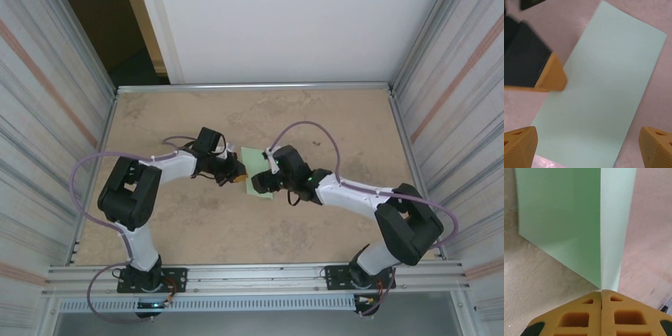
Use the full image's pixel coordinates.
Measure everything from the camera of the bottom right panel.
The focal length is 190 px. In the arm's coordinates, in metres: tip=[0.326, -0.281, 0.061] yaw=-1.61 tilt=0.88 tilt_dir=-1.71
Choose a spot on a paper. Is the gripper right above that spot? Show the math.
Paper: pixel (562, 189)
Spot straight below the gripper: (547, 261)
Gap right in the picture ≈ -0.001 m
Gap up in the picture ≈ 0.053 m
Picture right, in the arm's axes = (cos(yaw), sin(yaw)) = (cos(-1.61), sin(-1.61)) = (-0.039, -0.999)
Picture up, in the arm's axes = (-sin(yaw), cos(yaw)) = (0.999, -0.039)
Move = gap right × picture right + gap up × picture up = -0.001 × (-0.039, -0.999) + 0.053 × (0.999, -0.039) = (0.053, -0.001) m
New position = tip + move = (0.326, -0.281) + (0.053, -0.001) = (0.379, -0.282) m
Length of the move = √(0.053² + (-0.001)²) = 0.053 m
Lined up (within 0.02 m)? 0.053 ≥ 0.02, so no
